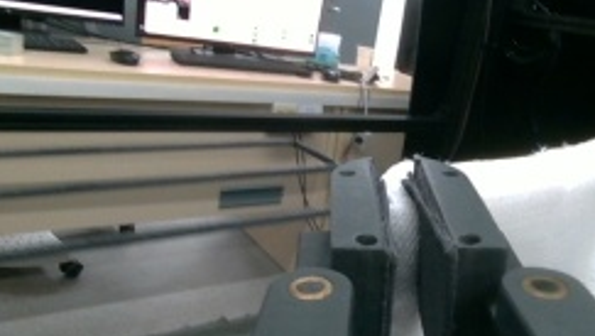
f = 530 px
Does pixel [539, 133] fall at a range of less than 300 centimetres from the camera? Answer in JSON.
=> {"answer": true}
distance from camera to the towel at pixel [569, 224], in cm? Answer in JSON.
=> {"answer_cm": 14.0}
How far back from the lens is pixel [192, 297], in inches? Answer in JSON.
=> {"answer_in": 68.5}
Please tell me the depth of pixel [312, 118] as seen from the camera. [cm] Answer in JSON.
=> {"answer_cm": 126.4}
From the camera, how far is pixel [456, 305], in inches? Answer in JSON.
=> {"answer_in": 3.0}
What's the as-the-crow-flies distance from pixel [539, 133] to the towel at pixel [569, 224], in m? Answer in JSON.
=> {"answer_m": 1.447}
